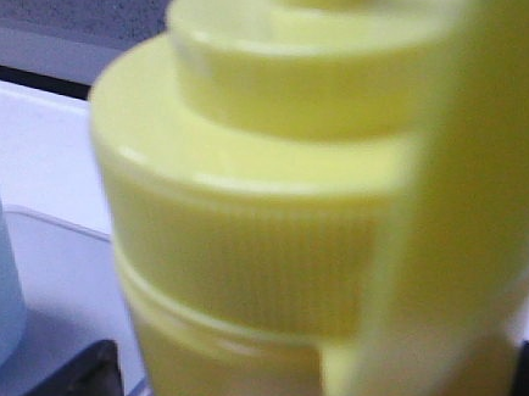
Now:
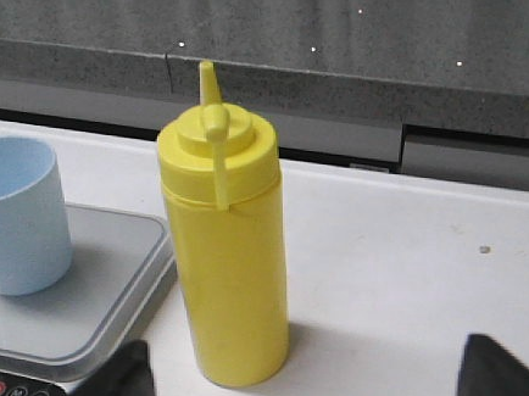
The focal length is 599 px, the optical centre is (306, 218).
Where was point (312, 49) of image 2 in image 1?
hidden
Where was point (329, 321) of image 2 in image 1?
out of view
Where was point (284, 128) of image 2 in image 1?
hidden
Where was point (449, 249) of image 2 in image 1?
out of view
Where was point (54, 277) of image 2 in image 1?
out of view
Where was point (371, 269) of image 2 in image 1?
out of view
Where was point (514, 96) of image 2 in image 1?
out of view
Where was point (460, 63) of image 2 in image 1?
out of view
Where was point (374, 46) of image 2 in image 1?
out of view
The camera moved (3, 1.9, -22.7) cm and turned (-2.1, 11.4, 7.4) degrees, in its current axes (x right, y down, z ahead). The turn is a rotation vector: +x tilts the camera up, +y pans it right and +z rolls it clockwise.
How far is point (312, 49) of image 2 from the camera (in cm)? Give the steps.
Same point in image 1: hidden, so can't triangulate
Depth: about 57.1 cm
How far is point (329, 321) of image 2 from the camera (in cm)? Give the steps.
Same point in image 1: out of view, so can't triangulate
Depth: about 42.4 cm
